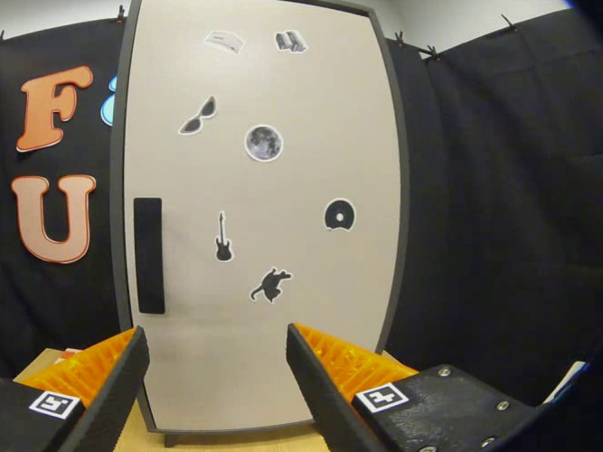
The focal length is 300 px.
* **the disc at (x=339, y=216) camera range (centimetres):** 36
* **the spot at (x=416, y=273) camera range (centimetres):** 113
* **the dark vertical handle at (x=148, y=255) camera range (centimetres):** 27
* **the moon at (x=263, y=143) camera range (centimetres):** 32
